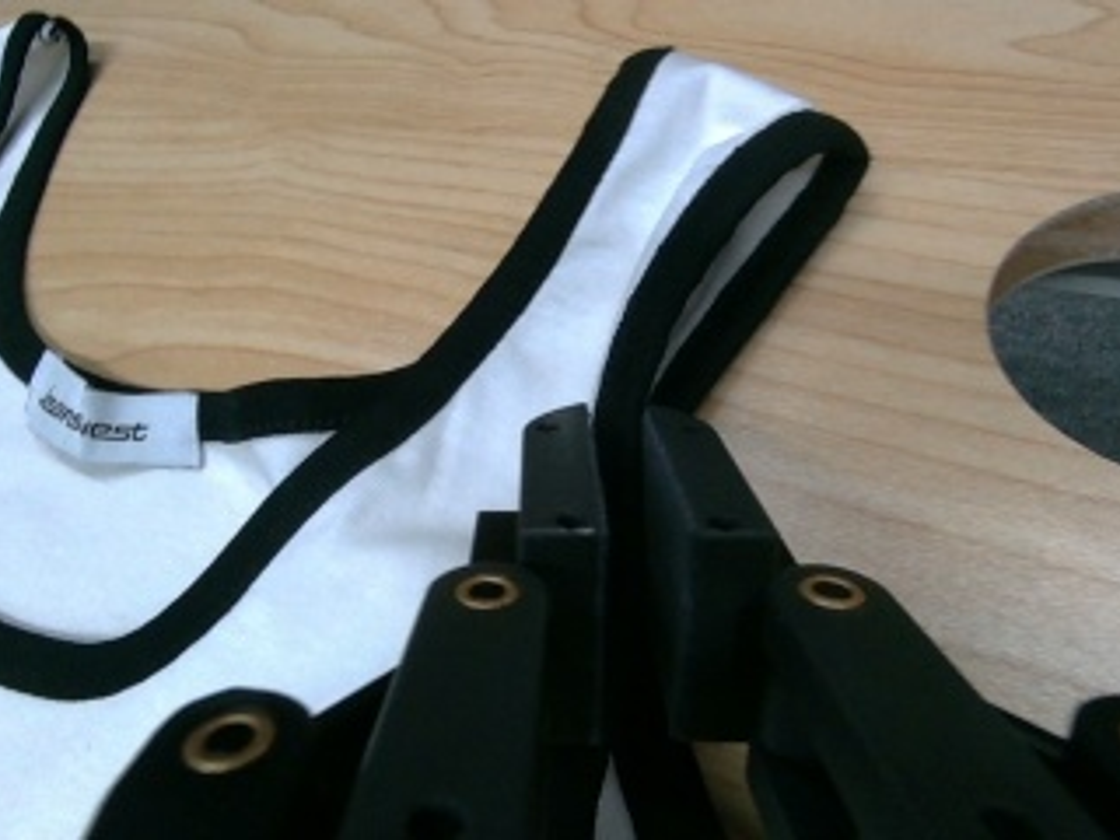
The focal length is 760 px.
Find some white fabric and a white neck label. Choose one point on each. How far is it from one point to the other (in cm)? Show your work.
White fabric: pixel (64, 544), depth ≈ 13.8 cm
White neck label: pixel (106, 428), depth ≈ 14.7 cm
Difference in the image plane ≈ 2.1 cm
Depth difference = 14.7 - 13.8 = 0.9 cm
Straight-line distance = √(difference in the image plane² + depth difference²) = √(2.1² + 0.9²) = 2.3 cm
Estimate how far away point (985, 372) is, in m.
0.110
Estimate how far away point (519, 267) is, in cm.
12.2
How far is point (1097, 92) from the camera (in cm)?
12.8
